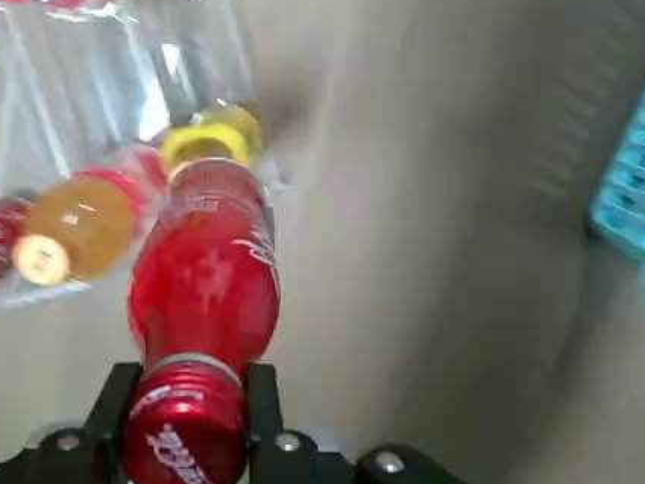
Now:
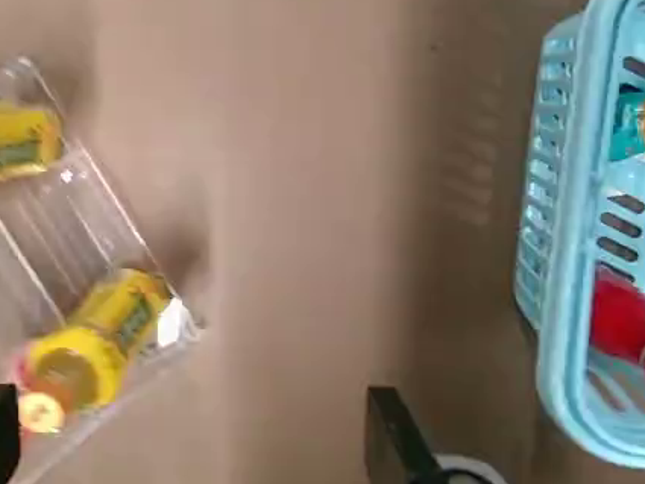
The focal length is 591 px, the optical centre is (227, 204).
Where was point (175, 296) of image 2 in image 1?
[268, 145]
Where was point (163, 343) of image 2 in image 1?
hidden
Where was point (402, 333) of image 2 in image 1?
[473, 233]
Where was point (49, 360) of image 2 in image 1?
[190, 147]
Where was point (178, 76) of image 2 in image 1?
out of view
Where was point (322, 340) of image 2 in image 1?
[396, 223]
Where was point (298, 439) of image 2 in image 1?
[342, 312]
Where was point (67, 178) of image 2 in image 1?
[194, 0]
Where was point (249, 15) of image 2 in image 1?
out of view
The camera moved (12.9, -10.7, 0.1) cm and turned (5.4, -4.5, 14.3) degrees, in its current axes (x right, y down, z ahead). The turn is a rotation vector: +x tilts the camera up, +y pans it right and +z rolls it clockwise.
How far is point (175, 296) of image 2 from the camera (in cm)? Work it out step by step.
In image 1: (268, 145)
Lens distortion: small
Corrected for the turn = (268, 145) rotated by (-5.4, 4.5, -14.3) degrees = (305, 186)
Parallax in x = 305 - 175 = 130 px
Pixels from centre = 305 - 227 = 78 px
Depth = (focal length * move right - pixels from centre * move ahead) / parallax = (591 * 12.9 - 78 * 0.1) / 130 = (7623.9 - 7.8) / 130 = 7616.1 / 130 = 58.6 cm
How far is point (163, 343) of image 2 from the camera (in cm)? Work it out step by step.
In image 1: hidden, so can't triangulate
Estimated depth: about 59.1 cm
